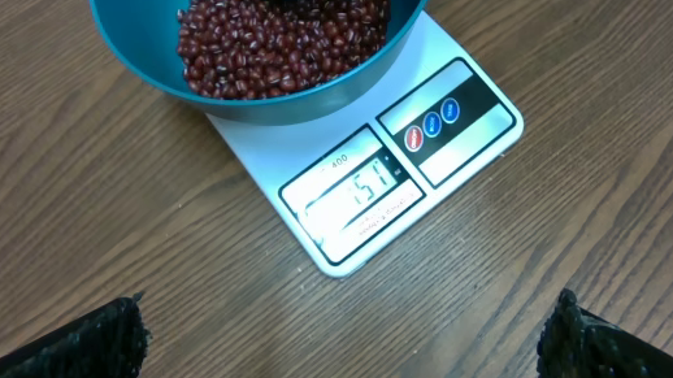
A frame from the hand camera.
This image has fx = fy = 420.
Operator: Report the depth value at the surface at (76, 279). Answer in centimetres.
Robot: The range from the camera to the surface at (76, 279) is 26.3 centimeters.
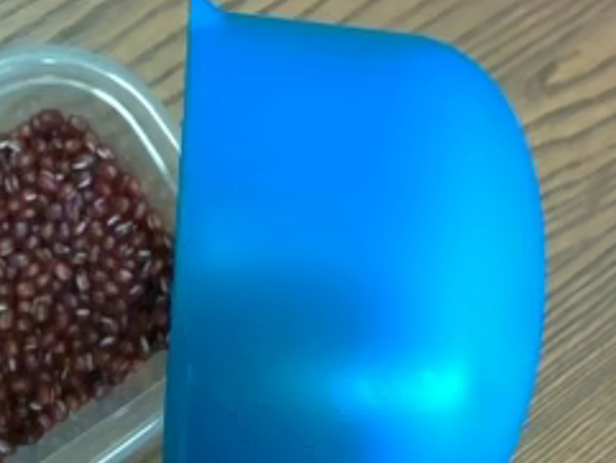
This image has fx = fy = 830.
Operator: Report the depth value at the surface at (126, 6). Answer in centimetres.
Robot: The range from the camera to the surface at (126, 6) is 31.3 centimeters.
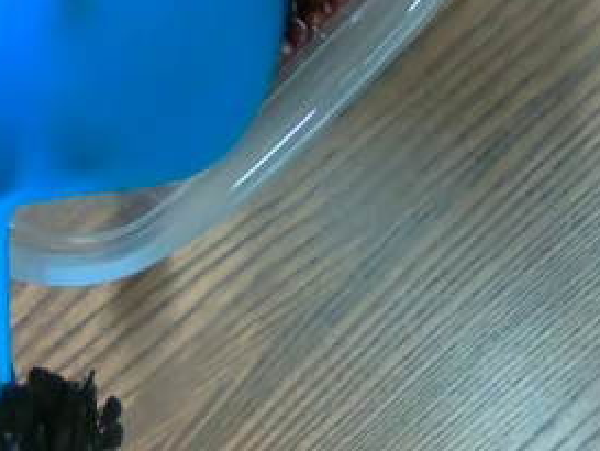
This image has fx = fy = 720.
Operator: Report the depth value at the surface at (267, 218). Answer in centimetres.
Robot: The range from the camera to the surface at (267, 218) is 24.0 centimeters.
